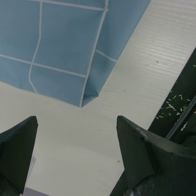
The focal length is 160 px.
Input: Looking at the image, is the black base rail at [186, 110] situated on the gripper's left or right? Reply in plain English.
Output: I'm going with right.
Input: Distance the end effector must still advance to draw level with the black base rail at [186, 110]? Reply in plain English.
Output: I'd say 52 millimetres.
